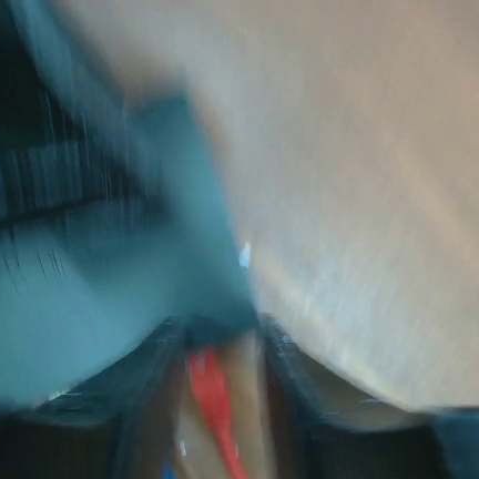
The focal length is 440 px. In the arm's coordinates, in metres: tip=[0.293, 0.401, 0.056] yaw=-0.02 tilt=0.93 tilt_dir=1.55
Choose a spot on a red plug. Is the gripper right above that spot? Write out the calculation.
Red plug: pixel (213, 383)
Where the gripper would land: (217, 321)
Offset right in the picture ≈ -0.001 m
Offset up in the picture ≈ -0.026 m
Picture right, in the arm's axes = (cos(yaw), sin(yaw)) = (cos(-0.02), sin(-0.02)) = (1.000, -0.020)
Picture up, in the arm's axes = (-sin(yaw), cos(yaw)) = (0.020, 1.000)
Move = offset right * picture right + offset up * picture up = -0.001 * (1.000, -0.020) + (-0.026) * (0.020, 1.000) = (-0.002, -0.026) m
New position = tip + move = (0.293, 0.401) + (-0.002, -0.026) = (0.291, 0.375) m
Length of the move = sqrt((-0.002)^2 + (-0.026)^2) = 0.026 m
Lined up (within 0.02 m)? 0.026 >= 0.02, so no
